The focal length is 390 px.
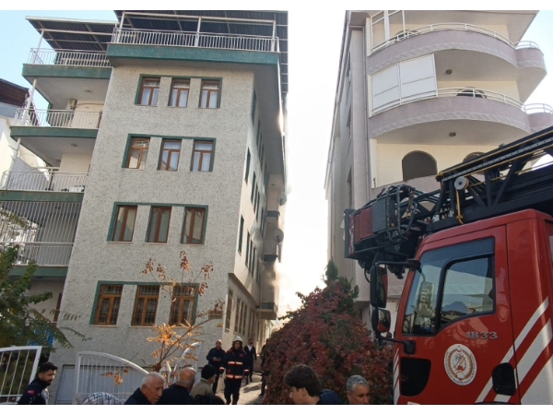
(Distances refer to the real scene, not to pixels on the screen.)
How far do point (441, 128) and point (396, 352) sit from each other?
11.2 meters

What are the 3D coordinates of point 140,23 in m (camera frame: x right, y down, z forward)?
(-5.97, -8.13, 17.86)

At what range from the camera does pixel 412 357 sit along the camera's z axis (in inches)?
158

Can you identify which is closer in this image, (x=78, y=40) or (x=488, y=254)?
(x=488, y=254)

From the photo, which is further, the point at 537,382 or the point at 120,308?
the point at 120,308

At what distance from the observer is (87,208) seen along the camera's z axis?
1444 cm

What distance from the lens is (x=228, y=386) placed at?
9.36m

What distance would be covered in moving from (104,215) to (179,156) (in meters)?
3.35

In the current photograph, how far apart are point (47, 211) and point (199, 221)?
23.5 ft

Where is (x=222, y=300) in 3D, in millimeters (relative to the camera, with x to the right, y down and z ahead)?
(-1744, 3031, 13024)

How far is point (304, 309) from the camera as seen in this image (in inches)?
397

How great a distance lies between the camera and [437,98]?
13.3 metres

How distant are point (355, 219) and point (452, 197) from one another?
2017 millimetres

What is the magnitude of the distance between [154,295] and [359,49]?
44.3ft

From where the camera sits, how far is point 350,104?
1848cm

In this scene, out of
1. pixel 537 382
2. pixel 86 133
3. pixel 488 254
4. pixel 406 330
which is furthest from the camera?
pixel 86 133

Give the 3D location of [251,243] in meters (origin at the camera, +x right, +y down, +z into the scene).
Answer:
(-1.19, 1.74, 18.96)

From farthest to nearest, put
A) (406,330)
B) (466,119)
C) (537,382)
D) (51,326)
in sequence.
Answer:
(466,119) > (51,326) > (406,330) > (537,382)

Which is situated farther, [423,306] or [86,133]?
[86,133]

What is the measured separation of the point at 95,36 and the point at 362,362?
61.4 ft

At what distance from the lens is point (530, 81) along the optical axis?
15244mm

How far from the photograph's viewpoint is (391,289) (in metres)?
11.8

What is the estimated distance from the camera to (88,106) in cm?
1864
